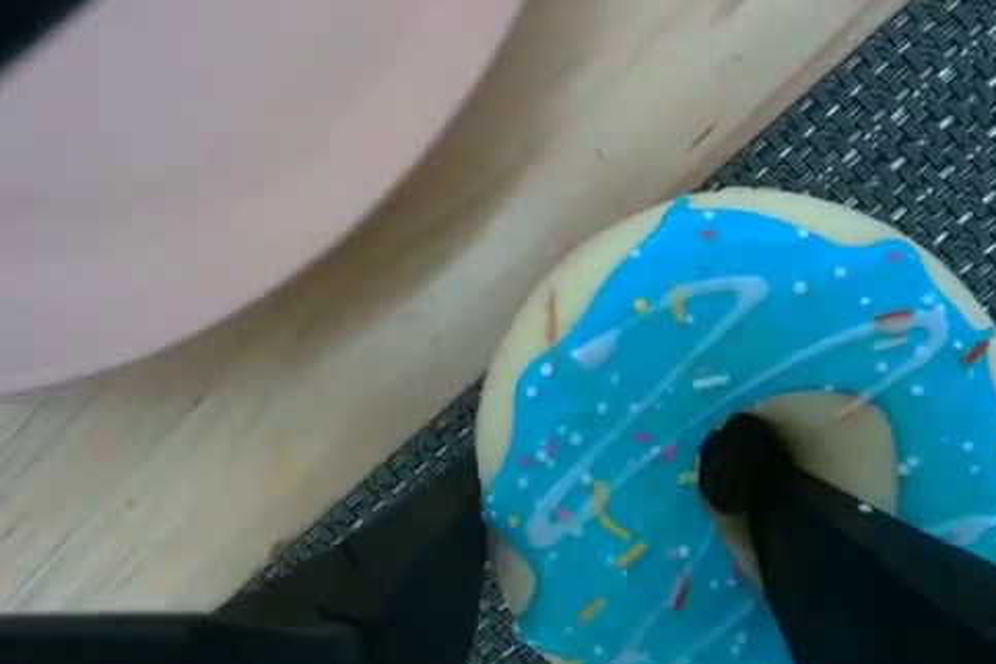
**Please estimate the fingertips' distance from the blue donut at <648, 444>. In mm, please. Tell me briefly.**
Close to 22 millimetres.

